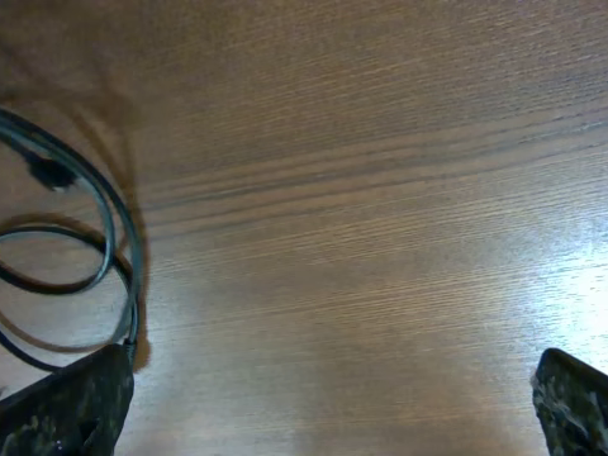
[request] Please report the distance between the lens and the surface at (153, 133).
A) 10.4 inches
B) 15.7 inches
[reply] A)
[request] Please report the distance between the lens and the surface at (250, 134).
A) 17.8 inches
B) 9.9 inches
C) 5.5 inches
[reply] B)
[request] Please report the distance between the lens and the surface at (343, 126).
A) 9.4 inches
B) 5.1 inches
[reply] A)
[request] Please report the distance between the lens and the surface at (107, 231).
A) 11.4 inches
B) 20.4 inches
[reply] A)
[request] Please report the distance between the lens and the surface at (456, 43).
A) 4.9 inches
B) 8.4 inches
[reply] B)
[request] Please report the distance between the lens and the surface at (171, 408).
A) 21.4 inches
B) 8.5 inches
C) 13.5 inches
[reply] C)
